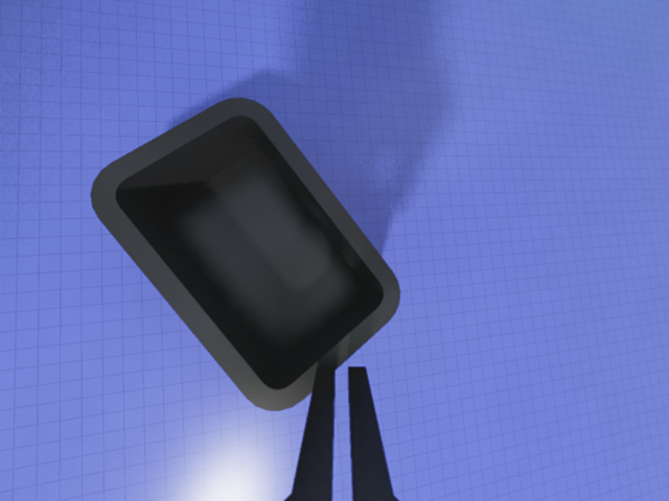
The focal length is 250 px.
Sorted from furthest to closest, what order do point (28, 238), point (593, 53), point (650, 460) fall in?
point (593, 53)
point (650, 460)
point (28, 238)

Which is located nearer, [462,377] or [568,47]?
[462,377]

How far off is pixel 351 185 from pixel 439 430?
154 millimetres

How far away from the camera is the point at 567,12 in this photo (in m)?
0.195

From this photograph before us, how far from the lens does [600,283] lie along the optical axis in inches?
6.97

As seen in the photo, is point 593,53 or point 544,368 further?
point 593,53

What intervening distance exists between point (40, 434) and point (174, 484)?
2.47 inches

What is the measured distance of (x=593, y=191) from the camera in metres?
0.183

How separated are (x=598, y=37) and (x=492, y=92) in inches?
4.72

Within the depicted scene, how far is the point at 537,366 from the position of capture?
16.1 cm

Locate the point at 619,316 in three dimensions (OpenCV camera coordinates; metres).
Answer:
(0.204, 0.048, 0.178)

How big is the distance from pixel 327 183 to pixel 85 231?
4.88 inches

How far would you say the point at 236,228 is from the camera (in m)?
0.131

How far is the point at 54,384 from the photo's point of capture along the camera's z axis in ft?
0.371

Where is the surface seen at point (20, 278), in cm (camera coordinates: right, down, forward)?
(-14.5, 1.3, 11.4)

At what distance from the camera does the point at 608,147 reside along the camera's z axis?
0.624 feet

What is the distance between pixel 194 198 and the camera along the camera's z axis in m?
0.128
